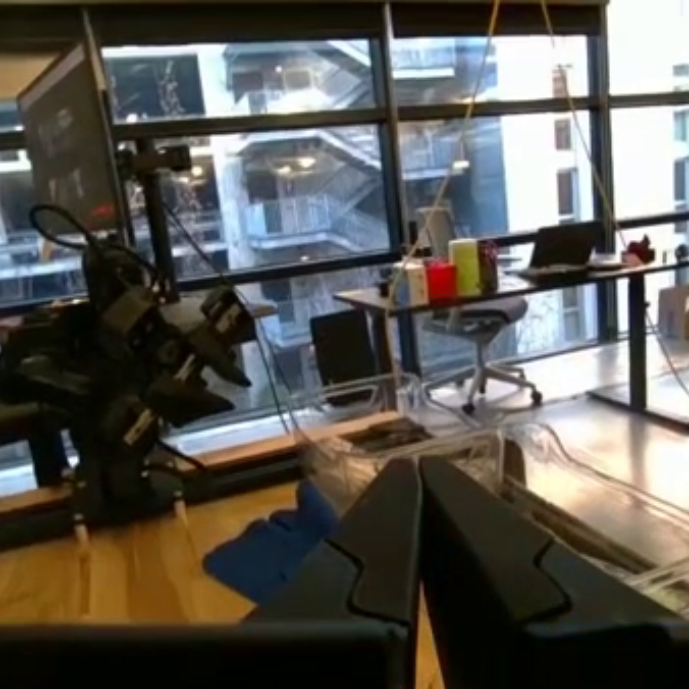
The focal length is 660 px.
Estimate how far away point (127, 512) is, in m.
0.743
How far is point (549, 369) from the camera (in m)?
4.260
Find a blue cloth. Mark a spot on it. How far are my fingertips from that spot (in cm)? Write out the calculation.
Where the fingertips would meet: pixel (428, 480), depth ≈ 10.9 cm
Blue cloth: pixel (253, 561), depth ≈ 62.2 cm
Ahead = object depth - fingertip depth = 62.2 - 10.9 = 51.3 cm
Right of the fingertips ≈ -11.5 cm
Down from the fingertips ≈ 16.4 cm
Total distance = √(ahead² + right² + down²) = √(51.3² + (-11.5)² + 16.4²) = 55.1 cm
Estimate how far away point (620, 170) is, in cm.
459.7
